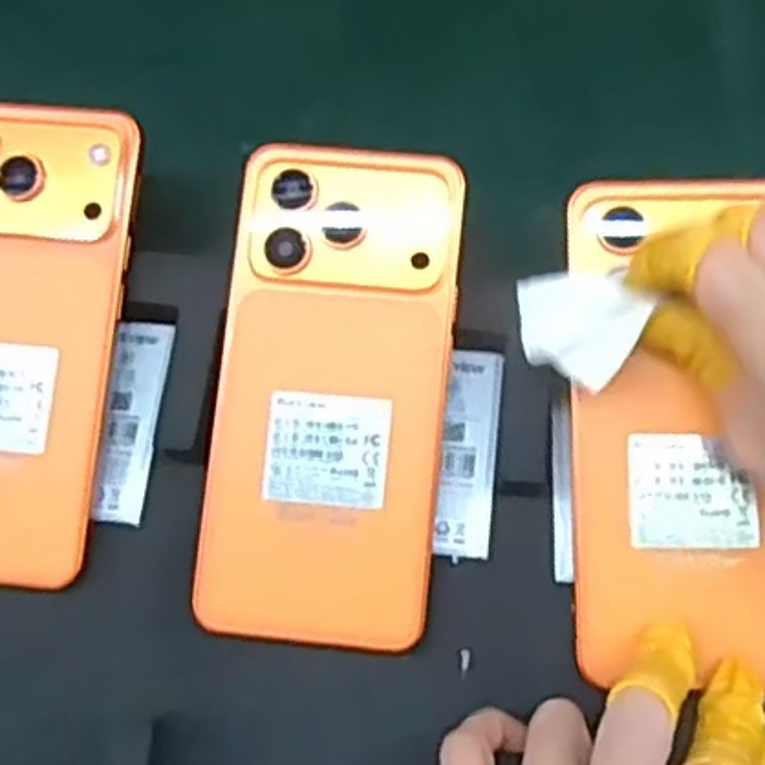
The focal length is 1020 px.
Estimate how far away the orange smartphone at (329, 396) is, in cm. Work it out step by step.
Edge pixels: (355, 149), (303, 643)
Actual size across the line of sight ≈ 16.7 cm
Size in pixels = √((355 − 303)² + (643 − 149)²) = 497 px
Distance from the camera = focal length × actual size / size in pixels = 1020 × 16.7 / 497 = 34.3 cm
